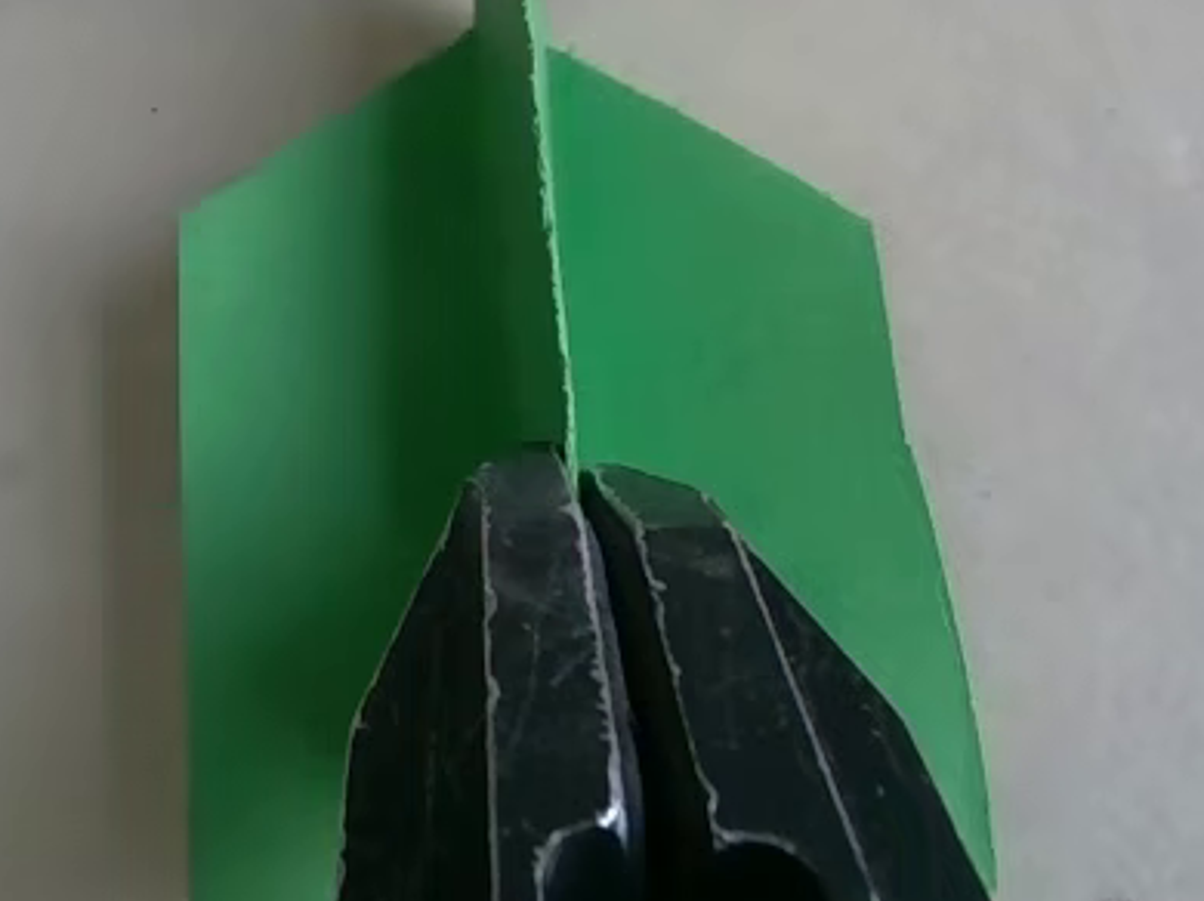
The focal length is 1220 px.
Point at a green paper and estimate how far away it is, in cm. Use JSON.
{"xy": [418, 223], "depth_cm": 15.0}
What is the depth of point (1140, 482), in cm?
13.1
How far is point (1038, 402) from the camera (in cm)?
13.8
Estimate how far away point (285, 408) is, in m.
0.137
